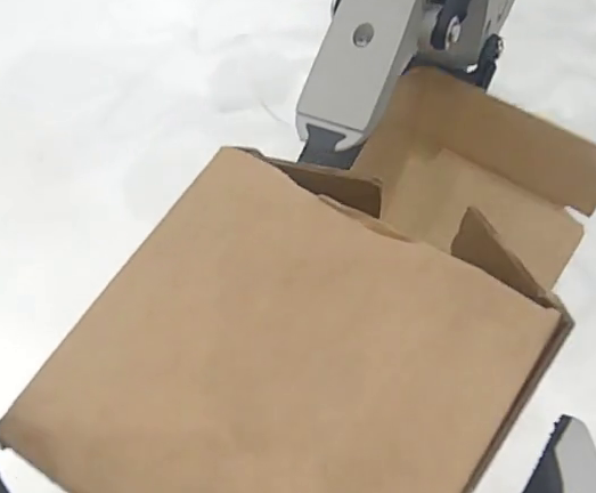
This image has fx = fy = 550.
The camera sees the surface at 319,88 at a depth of 160 millimeters.
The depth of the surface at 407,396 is 101 millimeters.
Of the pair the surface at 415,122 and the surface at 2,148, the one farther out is the surface at 2,148.
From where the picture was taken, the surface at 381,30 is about 160 millimeters away.
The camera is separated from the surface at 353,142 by 156 millimeters.
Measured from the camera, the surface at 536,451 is 179 millimeters away.
